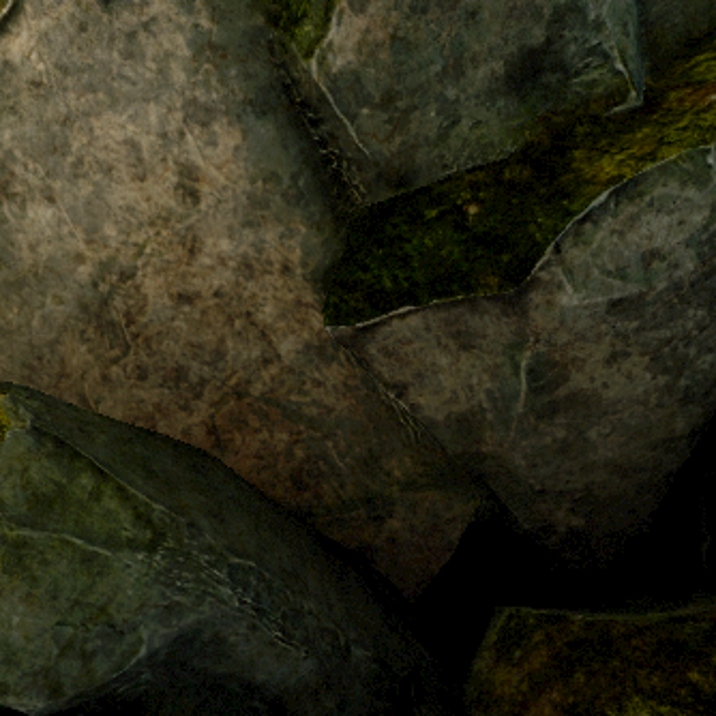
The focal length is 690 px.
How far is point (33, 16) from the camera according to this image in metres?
2.95

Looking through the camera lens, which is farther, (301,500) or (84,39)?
(301,500)

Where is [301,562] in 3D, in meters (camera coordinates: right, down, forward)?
(-0.33, 1.07, 3.70)

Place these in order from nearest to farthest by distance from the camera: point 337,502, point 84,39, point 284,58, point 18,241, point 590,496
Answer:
point 84,39 < point 284,58 < point 18,241 < point 590,496 < point 337,502

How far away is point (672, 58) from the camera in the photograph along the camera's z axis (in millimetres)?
3788

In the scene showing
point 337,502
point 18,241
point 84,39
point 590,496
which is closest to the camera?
point 84,39

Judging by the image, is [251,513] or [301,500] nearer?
[251,513]

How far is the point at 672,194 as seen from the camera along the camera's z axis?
9.84ft

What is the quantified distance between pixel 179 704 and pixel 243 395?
165 cm

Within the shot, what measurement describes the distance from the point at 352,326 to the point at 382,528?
1658 millimetres

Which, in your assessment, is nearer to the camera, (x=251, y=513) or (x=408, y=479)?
(x=251, y=513)

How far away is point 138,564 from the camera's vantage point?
109 inches

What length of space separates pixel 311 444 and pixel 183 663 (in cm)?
153

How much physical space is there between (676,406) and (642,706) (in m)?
1.39

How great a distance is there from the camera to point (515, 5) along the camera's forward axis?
3.07 m

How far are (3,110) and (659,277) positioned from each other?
3181 mm

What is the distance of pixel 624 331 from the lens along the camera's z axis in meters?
3.29

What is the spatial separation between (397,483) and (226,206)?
1994mm

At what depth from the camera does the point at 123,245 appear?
139 inches

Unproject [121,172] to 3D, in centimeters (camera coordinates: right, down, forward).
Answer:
(-122, -95, 333)

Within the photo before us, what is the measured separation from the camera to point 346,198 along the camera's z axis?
3616mm

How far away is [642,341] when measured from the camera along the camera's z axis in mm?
3349

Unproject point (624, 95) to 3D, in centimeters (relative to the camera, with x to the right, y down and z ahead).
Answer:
(121, -123, 327)
